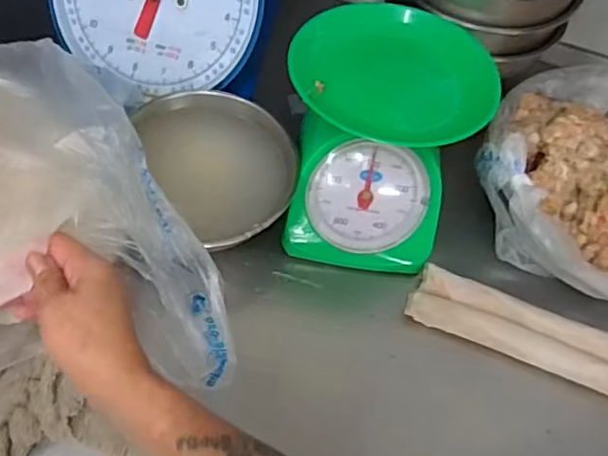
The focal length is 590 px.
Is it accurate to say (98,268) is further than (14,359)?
No

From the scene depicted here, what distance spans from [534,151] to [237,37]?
0.299m

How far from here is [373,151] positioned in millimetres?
530

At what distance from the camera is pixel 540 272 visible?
1.890 ft

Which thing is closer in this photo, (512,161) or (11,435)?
(11,435)

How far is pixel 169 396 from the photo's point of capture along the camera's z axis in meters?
0.334

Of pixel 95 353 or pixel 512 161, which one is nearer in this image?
pixel 95 353

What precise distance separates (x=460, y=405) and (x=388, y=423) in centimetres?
6.3

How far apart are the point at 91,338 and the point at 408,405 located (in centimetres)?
29.9

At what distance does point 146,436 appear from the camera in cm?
32.4

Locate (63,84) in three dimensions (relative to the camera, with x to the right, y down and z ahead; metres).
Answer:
(-0.188, -0.112, 0.445)

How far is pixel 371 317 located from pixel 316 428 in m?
0.115

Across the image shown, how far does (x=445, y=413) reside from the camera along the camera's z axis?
0.517 m

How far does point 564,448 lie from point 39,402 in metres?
0.417

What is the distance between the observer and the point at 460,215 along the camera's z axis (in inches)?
24.93

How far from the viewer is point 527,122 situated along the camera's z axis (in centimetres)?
59.4

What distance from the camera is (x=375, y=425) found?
0.533 metres

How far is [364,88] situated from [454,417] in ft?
0.931

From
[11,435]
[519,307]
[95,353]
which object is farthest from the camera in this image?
[519,307]

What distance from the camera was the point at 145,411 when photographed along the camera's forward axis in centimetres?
32.9

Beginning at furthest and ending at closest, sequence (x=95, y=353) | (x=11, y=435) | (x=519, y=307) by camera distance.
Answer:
(x=519, y=307) → (x=11, y=435) → (x=95, y=353)

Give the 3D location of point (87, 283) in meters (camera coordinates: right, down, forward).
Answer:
(-0.137, 0.035, 0.359)

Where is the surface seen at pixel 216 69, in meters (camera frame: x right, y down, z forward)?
(-0.089, -0.156, 0.584)
